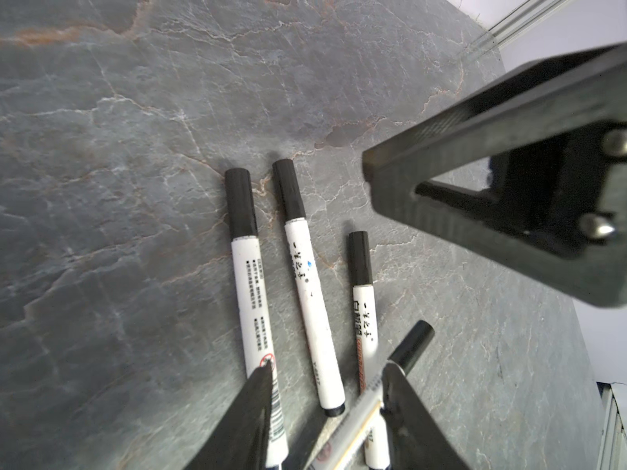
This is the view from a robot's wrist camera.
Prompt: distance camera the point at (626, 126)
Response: 6.0 cm

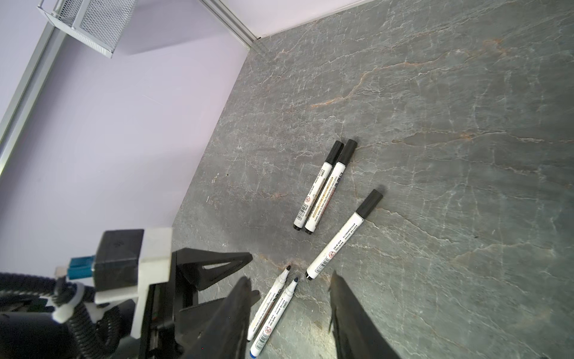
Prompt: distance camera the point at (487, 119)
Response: 19.5 cm

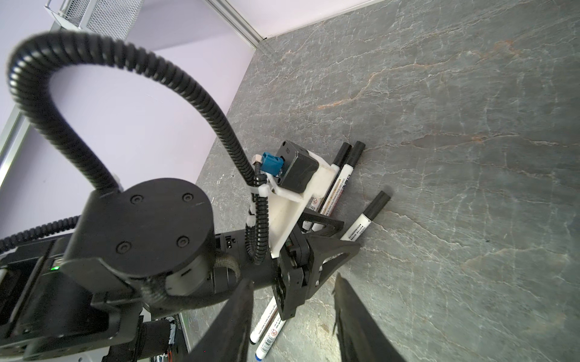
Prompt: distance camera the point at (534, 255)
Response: 15.6 cm

